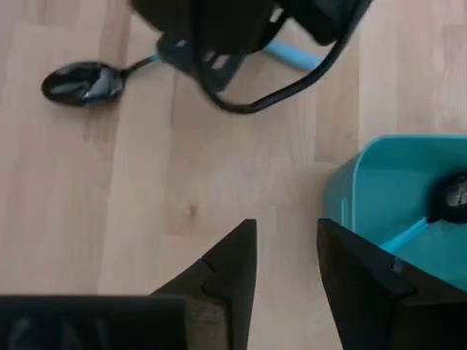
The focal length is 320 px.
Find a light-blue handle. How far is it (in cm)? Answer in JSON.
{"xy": [294, 56], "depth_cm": 32.1}
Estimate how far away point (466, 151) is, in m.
0.279
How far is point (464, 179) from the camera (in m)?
0.318
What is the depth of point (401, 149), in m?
0.270
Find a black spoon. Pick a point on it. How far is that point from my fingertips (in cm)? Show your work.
Where the fingertips would meet: at (285, 230), depth ≈ 10.9 cm
Black spoon: at (86, 83), depth ≈ 25.8 cm
Ahead = object depth - fingertip depth = 25.8 - 10.9 = 14.9 cm
Right of the fingertips ≈ -15.0 cm
Down from the fingertips ≈ -9.6 cm
Straight-line distance = sqrt(ahead^2 + right^2 + down^2) = sqrt(14.9^2 + (-15.0)^2 + (-9.6)^2) = 23.2 cm
